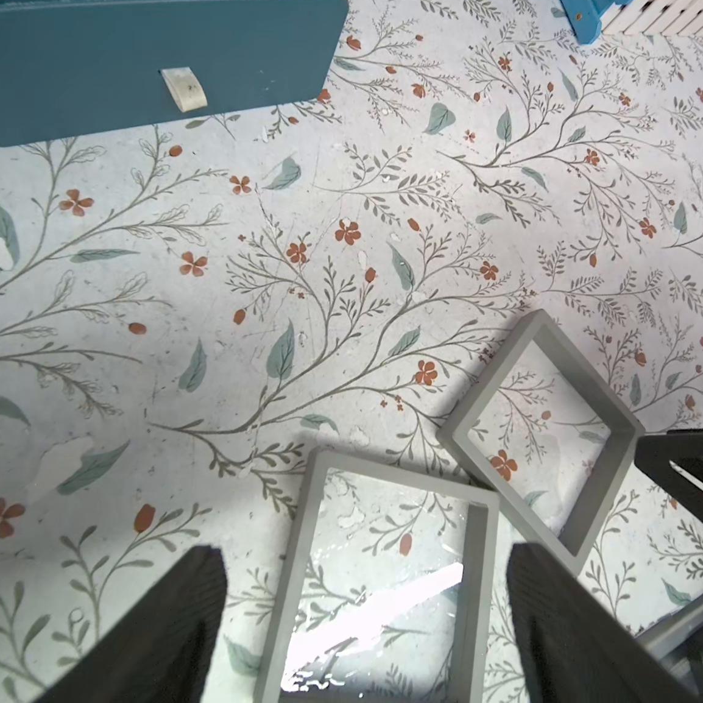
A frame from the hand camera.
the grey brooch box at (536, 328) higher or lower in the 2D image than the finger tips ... higher
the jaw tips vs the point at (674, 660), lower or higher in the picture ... higher
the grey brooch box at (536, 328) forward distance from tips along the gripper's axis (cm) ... 18.1
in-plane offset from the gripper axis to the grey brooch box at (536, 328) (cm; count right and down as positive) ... (10.7, 3.2)
